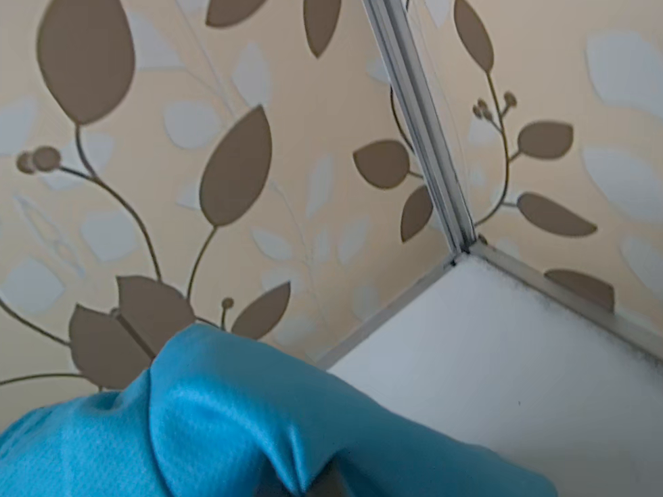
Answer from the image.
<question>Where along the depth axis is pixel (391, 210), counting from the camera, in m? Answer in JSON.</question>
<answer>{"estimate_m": 0.696}</answer>
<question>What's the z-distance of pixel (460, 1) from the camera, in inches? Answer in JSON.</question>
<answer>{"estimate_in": 18.6}</answer>
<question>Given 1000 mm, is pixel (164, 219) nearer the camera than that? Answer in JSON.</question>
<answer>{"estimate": true}</answer>
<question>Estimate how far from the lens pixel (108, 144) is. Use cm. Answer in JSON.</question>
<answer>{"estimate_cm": 48.9}</answer>
